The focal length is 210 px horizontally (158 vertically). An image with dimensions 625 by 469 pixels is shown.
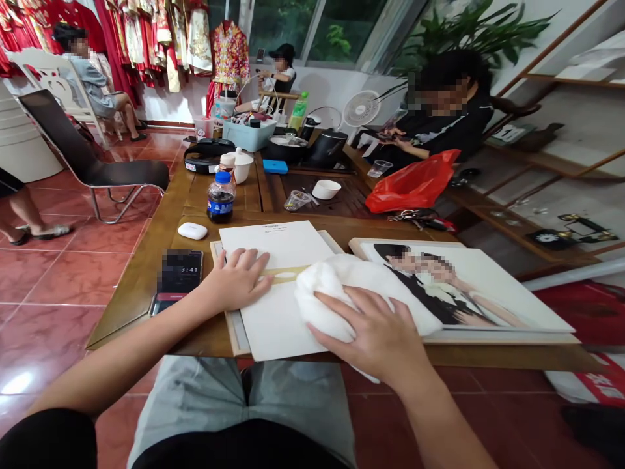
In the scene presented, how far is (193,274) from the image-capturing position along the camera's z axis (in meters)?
0.33

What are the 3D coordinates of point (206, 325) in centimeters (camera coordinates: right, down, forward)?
(-15.2, 18.7, 28.0)

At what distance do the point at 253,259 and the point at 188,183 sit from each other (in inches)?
17.10

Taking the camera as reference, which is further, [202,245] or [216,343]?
[202,245]

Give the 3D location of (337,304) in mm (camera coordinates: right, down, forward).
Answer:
(28, 117, 296)

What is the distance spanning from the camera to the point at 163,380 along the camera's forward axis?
0.32m

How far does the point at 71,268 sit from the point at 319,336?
1431 millimetres

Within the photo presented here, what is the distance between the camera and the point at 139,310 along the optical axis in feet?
0.82

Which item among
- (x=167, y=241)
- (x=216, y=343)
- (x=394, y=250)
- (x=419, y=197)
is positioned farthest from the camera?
(x=419, y=197)

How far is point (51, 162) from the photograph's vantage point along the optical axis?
105.9 centimetres

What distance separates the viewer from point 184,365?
34.9cm

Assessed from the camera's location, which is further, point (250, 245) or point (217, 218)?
point (217, 218)

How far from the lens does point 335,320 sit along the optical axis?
0.28 meters

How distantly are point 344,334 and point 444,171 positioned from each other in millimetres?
653

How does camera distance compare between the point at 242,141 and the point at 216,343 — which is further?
the point at 242,141

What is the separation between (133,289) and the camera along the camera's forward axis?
0.884ft

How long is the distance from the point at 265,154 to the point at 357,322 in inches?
36.15

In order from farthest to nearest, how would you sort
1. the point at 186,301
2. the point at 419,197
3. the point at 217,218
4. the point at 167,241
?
1. the point at 419,197
2. the point at 217,218
3. the point at 167,241
4. the point at 186,301

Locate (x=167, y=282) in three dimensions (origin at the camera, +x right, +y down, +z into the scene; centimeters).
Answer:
(-24.1, 11.2, 30.1)

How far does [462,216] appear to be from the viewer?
205.2 cm

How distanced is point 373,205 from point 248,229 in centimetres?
49.4

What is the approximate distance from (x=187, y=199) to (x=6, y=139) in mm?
1765

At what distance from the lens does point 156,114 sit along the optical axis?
8.287 feet
